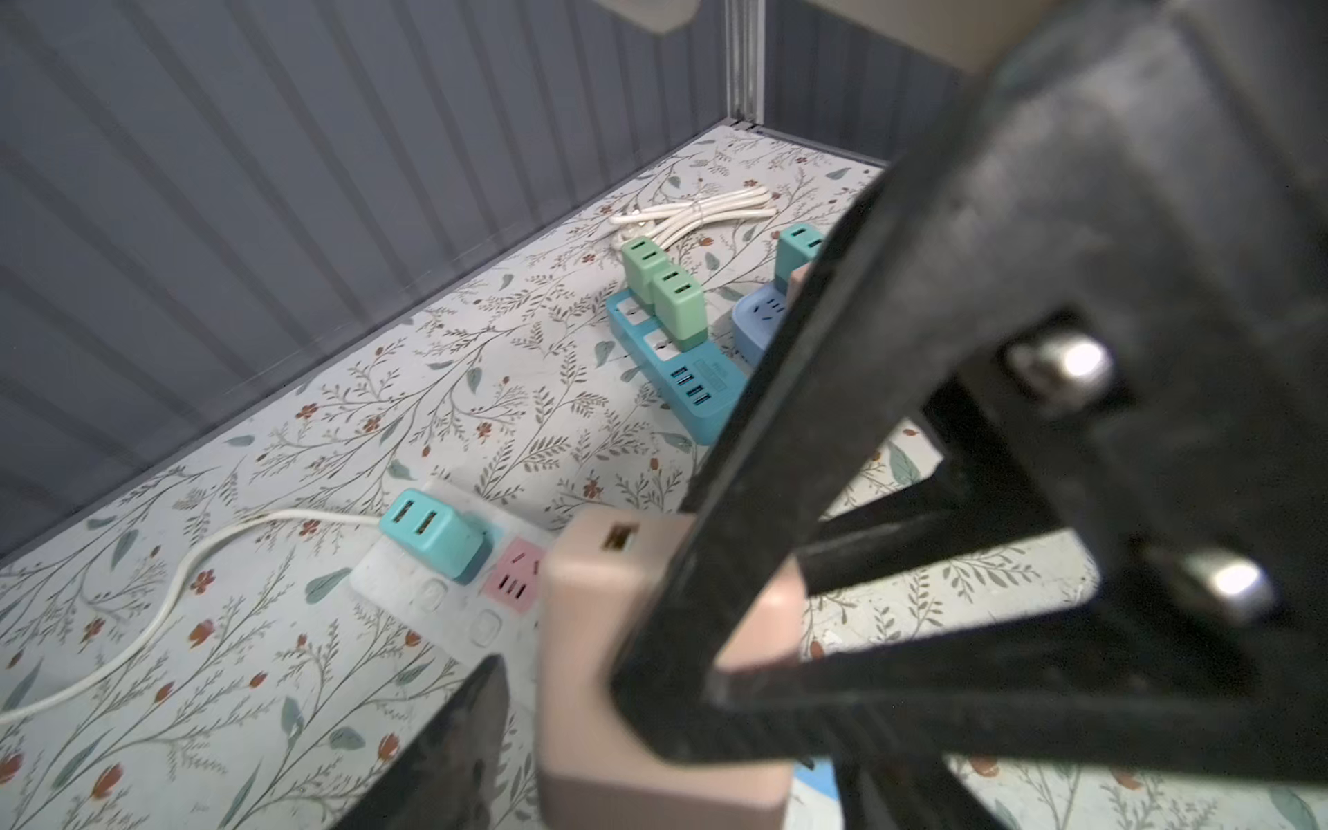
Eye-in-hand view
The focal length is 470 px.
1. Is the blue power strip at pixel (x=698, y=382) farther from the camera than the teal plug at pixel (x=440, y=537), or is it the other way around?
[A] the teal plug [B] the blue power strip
B
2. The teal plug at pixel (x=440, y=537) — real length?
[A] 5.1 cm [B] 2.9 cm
A
